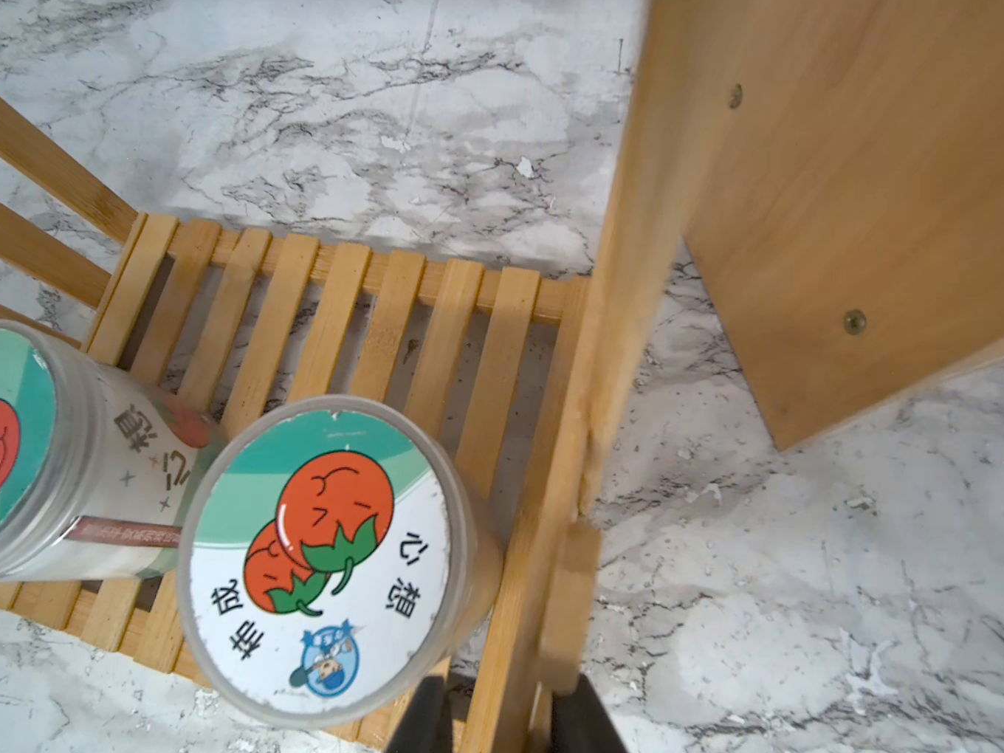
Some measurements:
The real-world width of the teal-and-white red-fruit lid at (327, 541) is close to 3.0 in.
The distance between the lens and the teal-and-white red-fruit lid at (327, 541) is 5.0 in.
